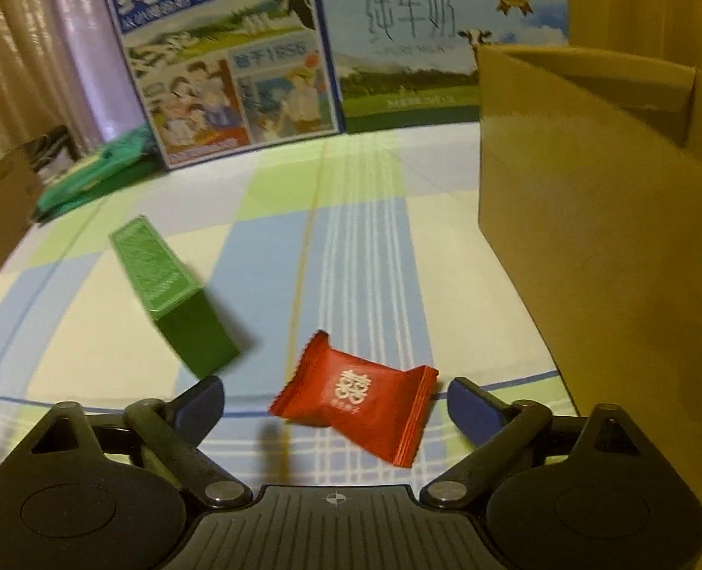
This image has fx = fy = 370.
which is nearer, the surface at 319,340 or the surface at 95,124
The surface at 319,340.

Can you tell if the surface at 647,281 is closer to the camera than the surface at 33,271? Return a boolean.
True

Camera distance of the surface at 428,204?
29.1 centimeters.

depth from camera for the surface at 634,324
10.4 centimeters.

